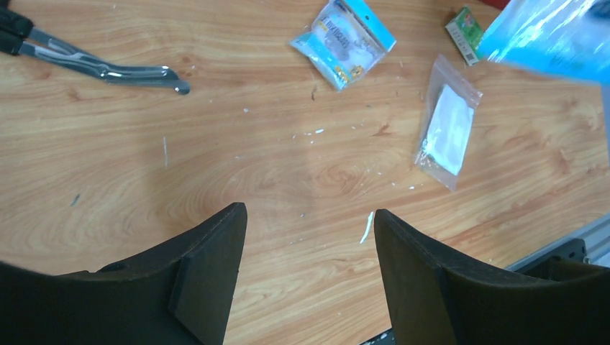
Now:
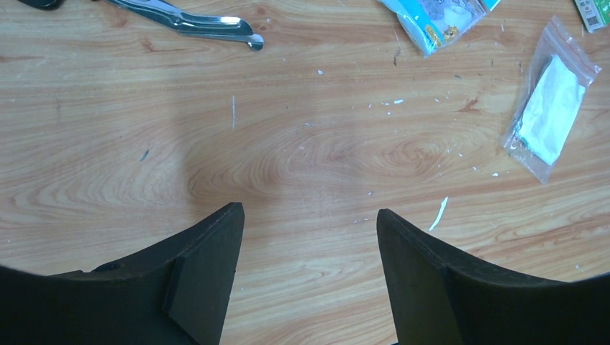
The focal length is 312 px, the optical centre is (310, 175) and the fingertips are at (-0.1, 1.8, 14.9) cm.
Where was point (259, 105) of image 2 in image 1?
[190, 143]
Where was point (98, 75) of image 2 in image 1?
[21, 126]
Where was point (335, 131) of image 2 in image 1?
[264, 162]
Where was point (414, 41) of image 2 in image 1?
[326, 79]
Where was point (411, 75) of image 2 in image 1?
[328, 107]
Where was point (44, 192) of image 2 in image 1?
out of view
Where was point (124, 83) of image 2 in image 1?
[50, 131]
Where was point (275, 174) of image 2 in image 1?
[210, 206]
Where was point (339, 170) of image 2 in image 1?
[272, 197]
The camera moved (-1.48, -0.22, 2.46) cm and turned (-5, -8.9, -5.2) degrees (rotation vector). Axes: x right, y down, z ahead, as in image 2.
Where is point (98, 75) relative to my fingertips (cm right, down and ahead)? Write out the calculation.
Same point in image 1: (21, 126)
Lens distortion: small
Corrected for the turn = (21, 126) rotated by (5, 8.9, 5.2) degrees = (102, 83)
Shift in y = 83 - 75 = 8 px, too small to triangulate
Depth by eye ≈ 18.9 cm
Right of the camera ≈ -13.1 cm
Down from the camera ≈ -6.2 cm
From the fingertips = (right, down, depth) - fingertips = (-13.1, -6.2, 18.9) - (-0.1, 1.8, 14.9) = (-13.0, -8.0, 4.0) cm
Would the fingertips close on that exact spot? no
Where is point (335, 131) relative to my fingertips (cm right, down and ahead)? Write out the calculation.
Same point in image 1: (264, 162)
Lens distortion: small
Corrected for the turn = (264, 162) rotated by (5, 8.9, 5.2) degrees = (315, 133)
Shift in x = 315 - 335 = -20 px
Pixels from centre = 315 - 310 = 5 px
Depth = (focal length · move right - pixels from centre · move ahead) / shift = (312 · (-1.48) - 5 · 2.46) / (-20) = (-461.76 - 12.3) / (-20) = -474.06 / (-20) = 23.7 cm
Right of the camera = (x - centre x) · depth / focal length = (335 - 310) · 23.7 / 312 = 1.9 cm
Down from the camera = (y - centre y) · depth / focal length = (131 - 175) · 23.7 / 312 = -3.3 cm
From the fingertips = (right, down, depth) - fingertips = (1.9, -3.3, 23.7) - (-0.1, 1.8, 14.9) = (2.0, -5.1, 8.8) cm
Would the fingertips close on that exact spot? no
